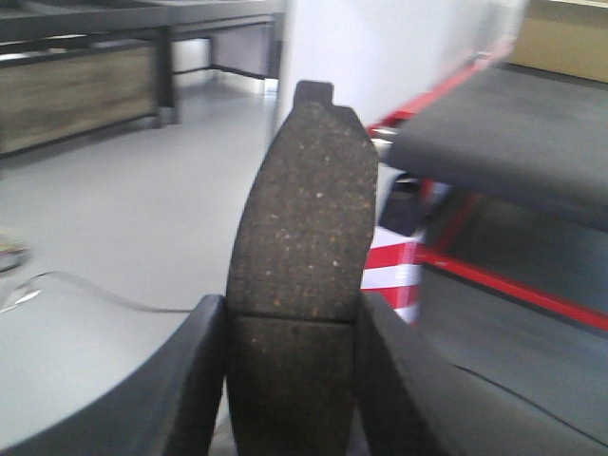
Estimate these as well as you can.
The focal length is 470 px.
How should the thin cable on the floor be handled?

Avoid snagging or pulling it.

How far away from the viewer does pixel (53,123) sit in feet?

8.1 ft

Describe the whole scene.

Two black gripper fingers are at the bottom, with a dark, elongated object upright between them. Behind it is a blurry grey floor with a thin cable and a red-and-white striped item. Dark flat surfaces, one with red framing beneath it, stand further back.

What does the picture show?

A dark, elongated object with a rounded, tapering top stands upright between two black gripper fingers, with a blurry indoor floor behind it.

Can you see whether pixel (439,332) or the point at (513,143) is farther from the camera?

pixel (439,332)

Distance from camera: which is greater, pixel (191,184) or pixel (597,77)?

pixel (191,184)

